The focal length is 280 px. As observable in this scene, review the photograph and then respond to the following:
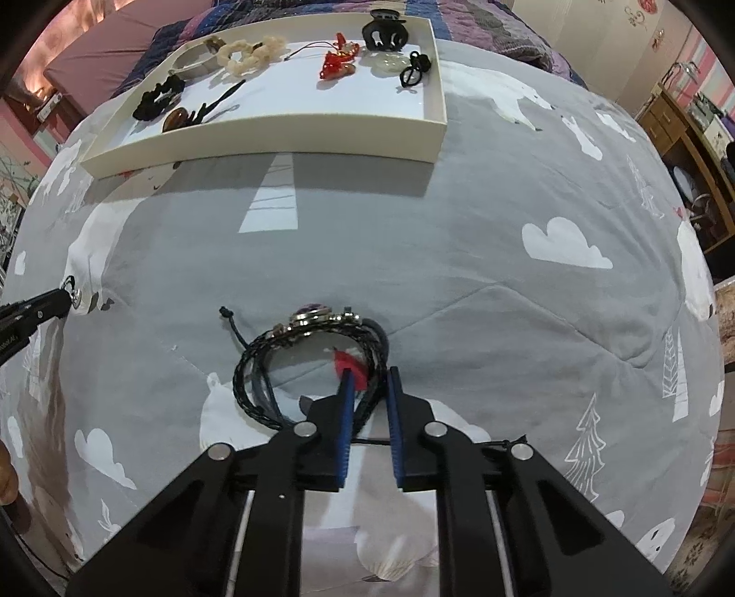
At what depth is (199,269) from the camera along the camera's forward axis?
0.139 meters

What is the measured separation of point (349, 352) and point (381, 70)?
24.1cm

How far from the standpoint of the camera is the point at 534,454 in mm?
61

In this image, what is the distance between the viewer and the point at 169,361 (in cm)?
12.5

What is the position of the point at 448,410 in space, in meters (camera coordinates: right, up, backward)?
(0.038, -0.051, -0.122)

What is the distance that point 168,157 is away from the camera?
15.6 centimetres

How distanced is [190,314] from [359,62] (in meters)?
0.259

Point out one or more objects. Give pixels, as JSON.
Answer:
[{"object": "braided black leather bracelet", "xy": [317, 340]}, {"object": "wooden cabinet", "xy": [679, 133]}]

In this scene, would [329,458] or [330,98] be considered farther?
[330,98]

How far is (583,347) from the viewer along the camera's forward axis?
0.130 meters

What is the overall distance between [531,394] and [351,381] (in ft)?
0.305

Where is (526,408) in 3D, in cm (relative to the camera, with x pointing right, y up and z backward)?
(8.1, -5.4, -12.1)

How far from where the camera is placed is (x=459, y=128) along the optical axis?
0.565ft

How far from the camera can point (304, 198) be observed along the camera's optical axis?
0.152 metres

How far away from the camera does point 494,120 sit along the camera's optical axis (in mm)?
177

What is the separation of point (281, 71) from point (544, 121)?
0.250 m

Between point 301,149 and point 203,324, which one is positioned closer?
point 203,324

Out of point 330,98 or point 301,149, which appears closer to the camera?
point 301,149
